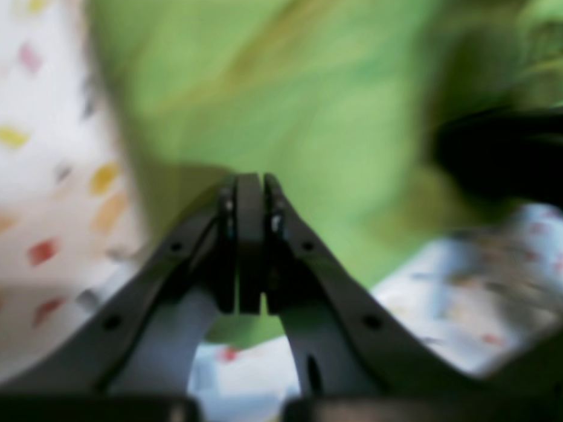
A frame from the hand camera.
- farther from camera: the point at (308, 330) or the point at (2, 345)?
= point at (2, 345)
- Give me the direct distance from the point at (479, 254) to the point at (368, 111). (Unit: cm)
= 12.3
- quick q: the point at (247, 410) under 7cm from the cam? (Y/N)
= N.
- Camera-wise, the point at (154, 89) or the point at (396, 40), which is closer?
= point at (154, 89)
